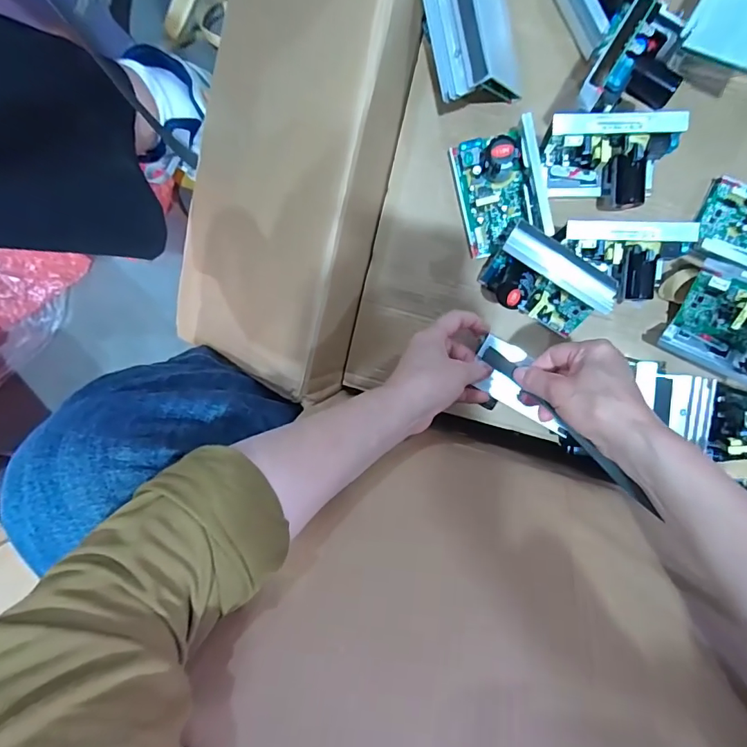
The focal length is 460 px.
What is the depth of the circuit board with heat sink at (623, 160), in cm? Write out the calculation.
Endpoints: (539, 149), (679, 145)
True size ≈ 12.6 cm
Apparent size = √((679 − 539)² + (149 − 145)²) = 140 px
Depth = focal length × true size ÷ apparent size = 460 × 12.6 ÷ 140 = 41.4 cm
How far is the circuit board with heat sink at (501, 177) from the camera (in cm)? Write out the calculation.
Endpoints: (522, 114), (550, 236)
True size ≈ 12.3 cm
Apparent size = √((550 − 522)² + (236 − 114)²) = 125 px
Depth = focal length × true size ÷ apparent size = 460 × 12.3 ÷ 125 = 45.3 cm
